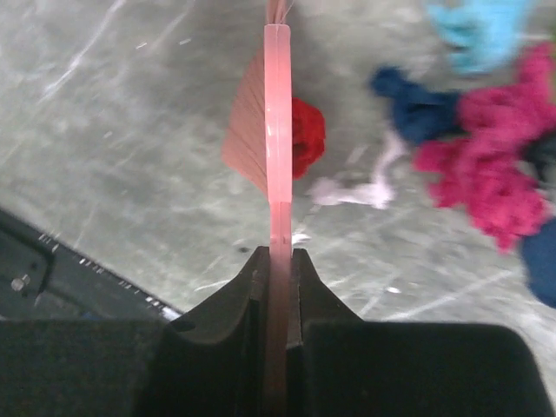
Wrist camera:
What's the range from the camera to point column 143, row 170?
About 27.6 cm.
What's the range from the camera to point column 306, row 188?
About 25.4 cm.
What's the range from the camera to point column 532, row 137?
About 17.8 cm.
